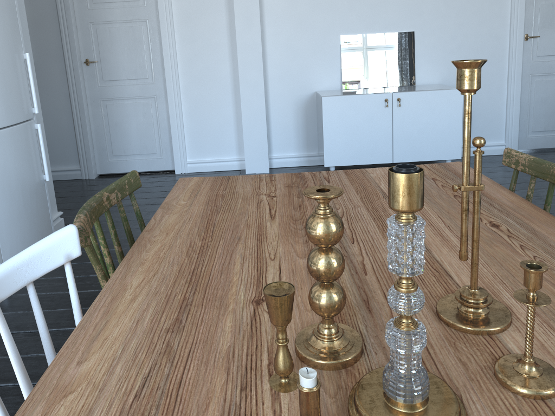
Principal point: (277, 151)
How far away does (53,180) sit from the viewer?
471 cm

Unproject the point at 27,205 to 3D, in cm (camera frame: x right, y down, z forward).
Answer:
(-145, 32, 276)

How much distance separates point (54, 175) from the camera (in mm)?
4698

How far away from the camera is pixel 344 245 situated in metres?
1.07

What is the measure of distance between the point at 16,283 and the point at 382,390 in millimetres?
624

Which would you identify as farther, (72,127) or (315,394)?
(72,127)

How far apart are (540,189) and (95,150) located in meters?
3.97

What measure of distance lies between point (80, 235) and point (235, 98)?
12.1 ft

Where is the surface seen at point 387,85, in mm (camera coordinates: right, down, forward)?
(1044, -626, 4539)

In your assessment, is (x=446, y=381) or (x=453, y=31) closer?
(x=446, y=381)

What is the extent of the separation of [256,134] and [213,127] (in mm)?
467

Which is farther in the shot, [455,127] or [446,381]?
[455,127]

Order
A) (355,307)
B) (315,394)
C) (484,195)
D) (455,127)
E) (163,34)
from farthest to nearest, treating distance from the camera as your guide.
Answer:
(163,34), (455,127), (484,195), (355,307), (315,394)

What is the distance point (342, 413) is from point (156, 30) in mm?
4351

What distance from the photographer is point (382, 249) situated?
1041 millimetres

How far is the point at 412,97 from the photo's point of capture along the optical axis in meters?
4.05

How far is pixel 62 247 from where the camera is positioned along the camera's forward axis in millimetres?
893

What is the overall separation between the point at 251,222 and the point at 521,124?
4.32 meters

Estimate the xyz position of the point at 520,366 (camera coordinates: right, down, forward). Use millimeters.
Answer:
(315, 279, 618)

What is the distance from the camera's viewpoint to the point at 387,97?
405 centimetres

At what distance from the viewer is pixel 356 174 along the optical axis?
5.43ft

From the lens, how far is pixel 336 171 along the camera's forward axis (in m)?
1.71

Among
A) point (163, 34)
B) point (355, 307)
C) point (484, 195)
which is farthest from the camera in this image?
point (163, 34)
